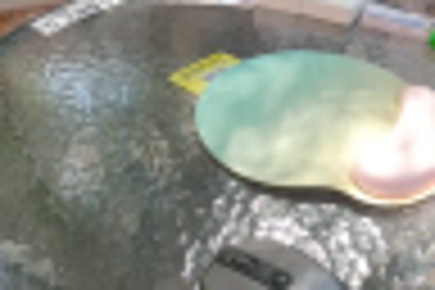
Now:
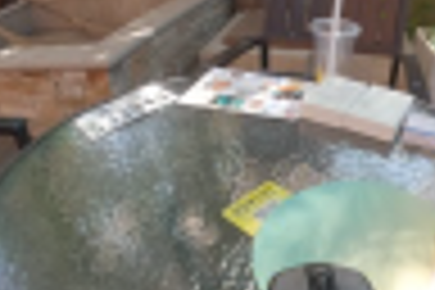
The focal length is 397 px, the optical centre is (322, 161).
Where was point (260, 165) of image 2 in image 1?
[212, 44]
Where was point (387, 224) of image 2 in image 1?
[342, 86]
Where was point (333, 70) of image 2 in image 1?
out of view
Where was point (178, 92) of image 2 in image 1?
out of view
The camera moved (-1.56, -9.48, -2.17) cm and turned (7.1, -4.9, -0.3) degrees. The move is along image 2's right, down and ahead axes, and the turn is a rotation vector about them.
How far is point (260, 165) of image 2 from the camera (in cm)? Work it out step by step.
Same point in image 1: (212, 44)
Lens distortion: too large to triangulate
Depth by eye ≈ 50.7 cm
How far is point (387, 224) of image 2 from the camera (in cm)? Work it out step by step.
Same point in image 1: (342, 86)
Lens distortion: small
Corrected for the turn = (342, 86) rotated by (-7.1, 4.9, 0.3) degrees = (376, 136)
Disparity in y = 136 - 224 = -88 px
Pixels from centre = 136 - 161 = -25 px
Depth = (focal length * move down - pixels from centre * move ahead) / disparity = (397 * (-9.48) - (-25) * (-2.17)) / (-88) = (-3763.56 - 54.25) / (-88) = -3817.81 / (-88) = 43.4 cm
